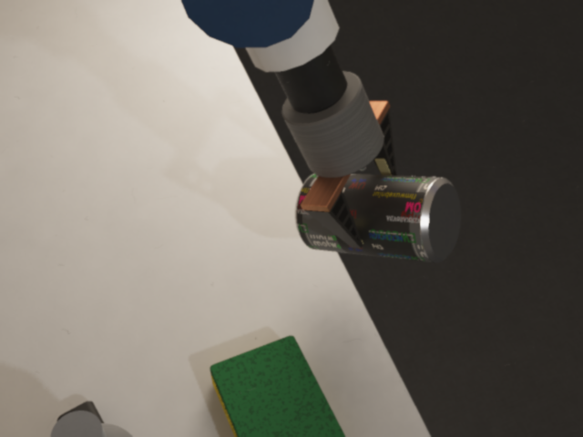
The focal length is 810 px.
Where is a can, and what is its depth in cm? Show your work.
Pixel: (391, 218)
Edges: (374, 255), (380, 174)
Size in pixels = sqrt((380 - 374)^2 + (255 - 174)^2) = 81 px
Physical size: about 6.4 cm
Distance from the camera = focal length * physical size / size in pixels = 810 * 6.4 / 81 = 64.0 cm
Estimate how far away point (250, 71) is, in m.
2.362
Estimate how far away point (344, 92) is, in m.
0.573
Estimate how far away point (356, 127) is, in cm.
57.0
